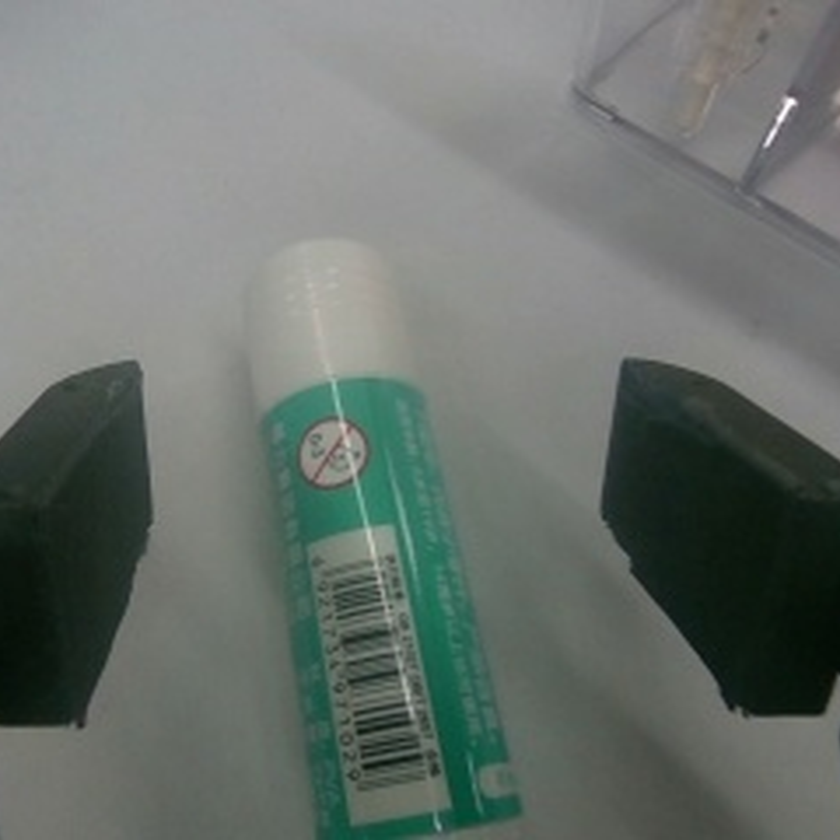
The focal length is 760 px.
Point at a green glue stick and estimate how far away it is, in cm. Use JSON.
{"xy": [411, 764], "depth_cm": 8.3}
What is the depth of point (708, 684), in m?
0.106
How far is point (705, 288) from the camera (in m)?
0.134
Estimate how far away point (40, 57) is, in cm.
17.9
